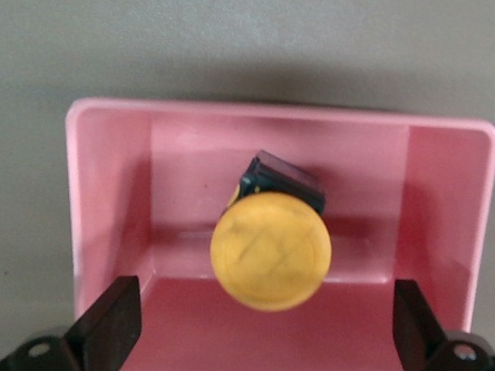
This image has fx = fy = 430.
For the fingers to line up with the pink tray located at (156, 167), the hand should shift two inches to the left.
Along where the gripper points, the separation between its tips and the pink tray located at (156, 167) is two inches.
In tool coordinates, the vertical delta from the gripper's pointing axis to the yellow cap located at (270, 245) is one inch up.
